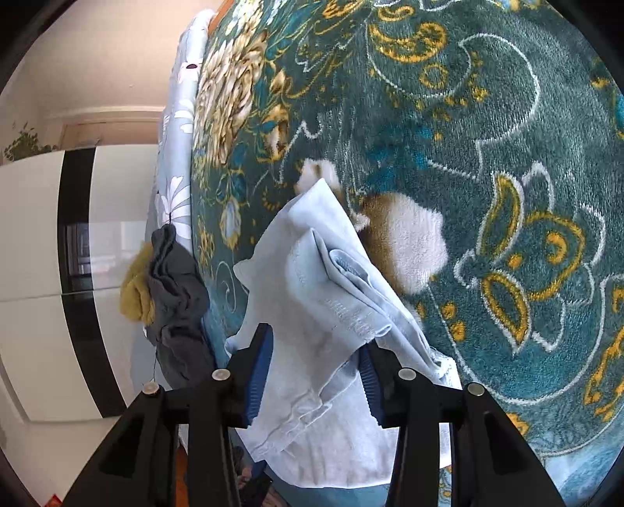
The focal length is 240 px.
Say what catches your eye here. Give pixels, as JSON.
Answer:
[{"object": "glossy white wardrobe", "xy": [31, 234]}]

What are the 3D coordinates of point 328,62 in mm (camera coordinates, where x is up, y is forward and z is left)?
(161, 136, -13)

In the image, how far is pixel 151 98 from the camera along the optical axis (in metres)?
1.895

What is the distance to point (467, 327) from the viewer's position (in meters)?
0.096

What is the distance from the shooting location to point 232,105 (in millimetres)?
284

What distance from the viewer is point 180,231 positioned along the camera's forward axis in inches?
18.86

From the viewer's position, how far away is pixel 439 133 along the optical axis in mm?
93

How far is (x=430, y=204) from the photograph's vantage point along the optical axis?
105 mm

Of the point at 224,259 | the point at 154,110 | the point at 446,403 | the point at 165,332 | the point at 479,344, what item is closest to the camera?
the point at 446,403

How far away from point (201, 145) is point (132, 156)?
58.49 inches

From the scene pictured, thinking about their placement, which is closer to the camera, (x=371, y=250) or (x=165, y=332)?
(x=371, y=250)

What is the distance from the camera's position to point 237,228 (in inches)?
11.32

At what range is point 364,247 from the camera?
0.464ft

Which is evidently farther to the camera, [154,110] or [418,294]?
[154,110]

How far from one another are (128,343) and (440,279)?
1.997 meters

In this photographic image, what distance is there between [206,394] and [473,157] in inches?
5.69

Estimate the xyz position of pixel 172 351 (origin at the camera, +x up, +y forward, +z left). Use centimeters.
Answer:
(-17.4, 42.0, 29.3)

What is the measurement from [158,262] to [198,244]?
96 mm
